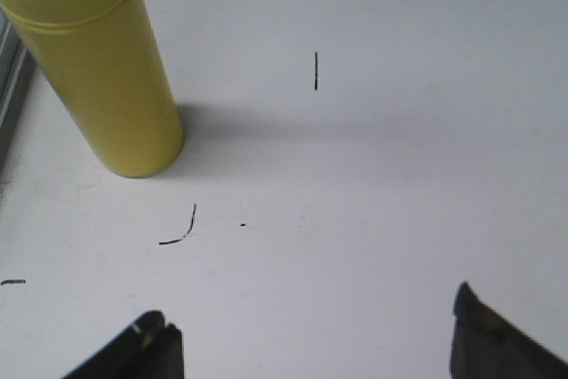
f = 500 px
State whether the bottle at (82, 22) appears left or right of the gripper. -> Left.
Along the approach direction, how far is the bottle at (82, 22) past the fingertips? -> 151 millimeters.
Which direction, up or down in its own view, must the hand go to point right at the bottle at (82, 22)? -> Up.
